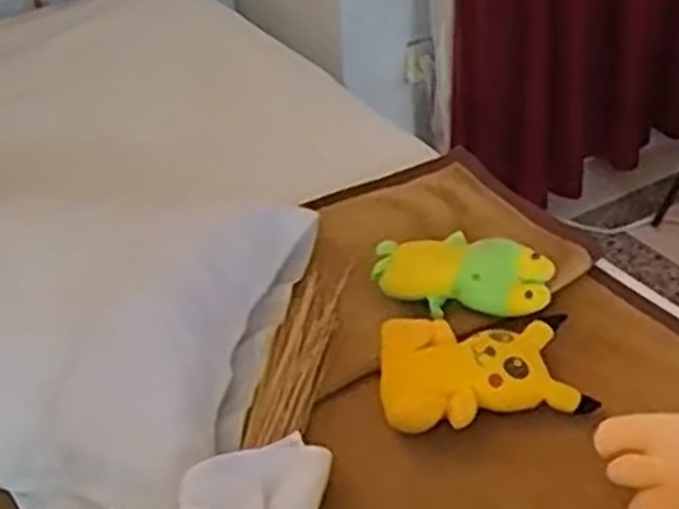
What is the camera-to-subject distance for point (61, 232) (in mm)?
1119

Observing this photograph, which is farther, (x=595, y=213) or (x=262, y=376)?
(x=595, y=213)

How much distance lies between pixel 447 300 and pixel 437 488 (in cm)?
24.2

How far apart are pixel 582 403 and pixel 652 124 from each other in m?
1.489

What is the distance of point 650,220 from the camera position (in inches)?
84.19

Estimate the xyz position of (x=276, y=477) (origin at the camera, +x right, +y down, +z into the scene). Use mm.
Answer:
(-54, 192, 833)

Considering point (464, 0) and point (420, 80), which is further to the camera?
point (420, 80)

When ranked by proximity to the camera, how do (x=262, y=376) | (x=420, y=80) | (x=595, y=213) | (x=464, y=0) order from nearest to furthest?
(x=262, y=376)
(x=464, y=0)
(x=420, y=80)
(x=595, y=213)

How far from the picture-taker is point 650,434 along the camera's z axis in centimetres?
77.7

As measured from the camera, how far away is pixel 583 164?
2.237 m

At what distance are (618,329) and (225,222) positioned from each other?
45.4 cm

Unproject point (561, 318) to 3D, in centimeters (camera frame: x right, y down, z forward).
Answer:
(23.1, 6.7, 99.3)

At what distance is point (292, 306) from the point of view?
106.3 centimetres

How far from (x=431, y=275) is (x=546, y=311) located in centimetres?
13.5

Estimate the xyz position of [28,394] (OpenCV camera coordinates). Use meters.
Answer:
(-0.279, 0.126, 0.877)

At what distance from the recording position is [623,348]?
0.967 metres

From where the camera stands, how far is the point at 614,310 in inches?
40.43

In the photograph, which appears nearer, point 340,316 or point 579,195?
point 340,316

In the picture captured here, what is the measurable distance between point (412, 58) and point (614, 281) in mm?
1059

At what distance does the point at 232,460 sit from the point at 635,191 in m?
1.662

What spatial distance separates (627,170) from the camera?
7.416 ft

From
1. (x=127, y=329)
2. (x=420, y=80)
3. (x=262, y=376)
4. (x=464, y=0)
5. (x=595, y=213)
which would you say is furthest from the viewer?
(x=595, y=213)

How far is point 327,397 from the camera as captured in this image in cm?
96.8
